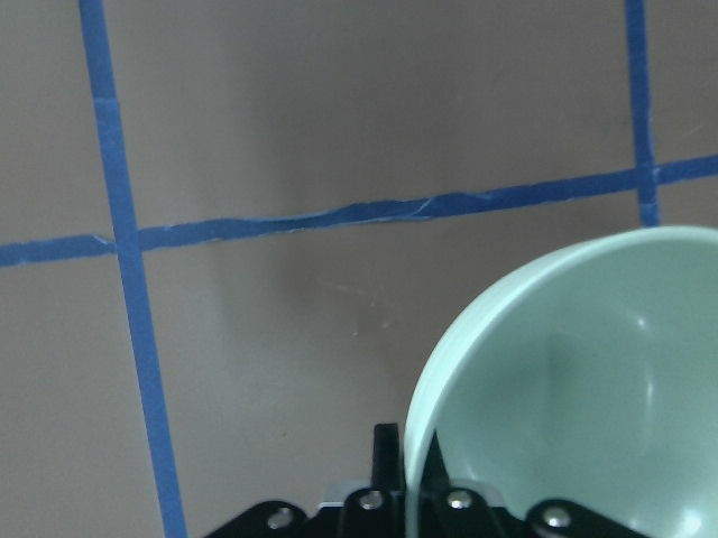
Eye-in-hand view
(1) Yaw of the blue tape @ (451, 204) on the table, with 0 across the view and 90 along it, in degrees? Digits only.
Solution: 7
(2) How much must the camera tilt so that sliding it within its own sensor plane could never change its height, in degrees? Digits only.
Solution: 7
